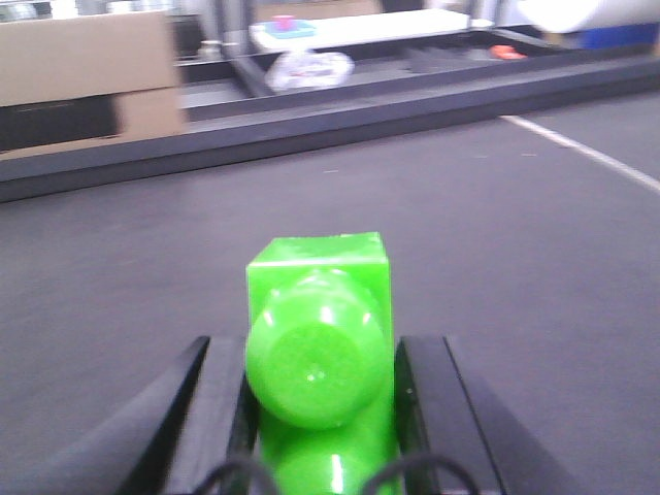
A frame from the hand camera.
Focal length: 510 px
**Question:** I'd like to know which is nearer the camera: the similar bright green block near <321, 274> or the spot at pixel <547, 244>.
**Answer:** the similar bright green block near <321, 274>

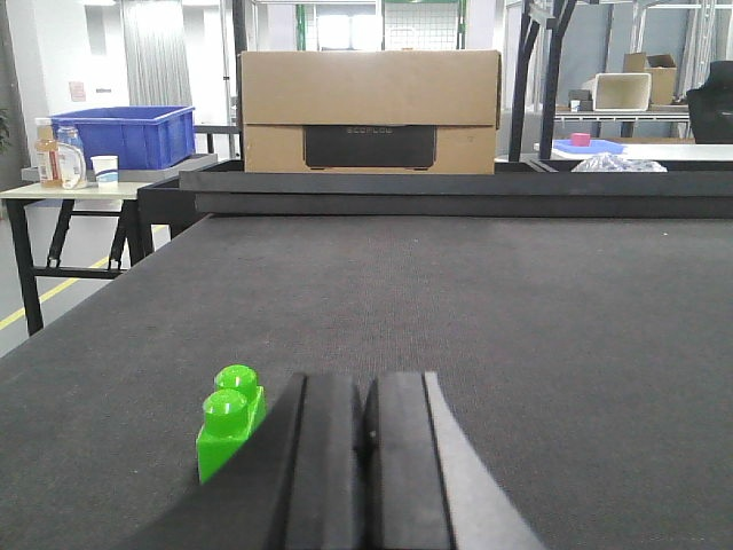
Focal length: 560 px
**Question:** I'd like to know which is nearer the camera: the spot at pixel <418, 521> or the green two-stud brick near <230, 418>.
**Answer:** the spot at pixel <418, 521>

